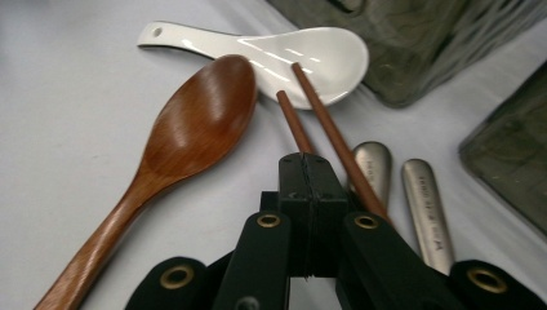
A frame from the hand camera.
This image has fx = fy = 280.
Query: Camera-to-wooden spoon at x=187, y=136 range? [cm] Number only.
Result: 11.6
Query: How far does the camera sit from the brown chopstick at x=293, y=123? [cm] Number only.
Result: 11.1
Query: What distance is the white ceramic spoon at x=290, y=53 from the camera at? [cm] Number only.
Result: 13.4
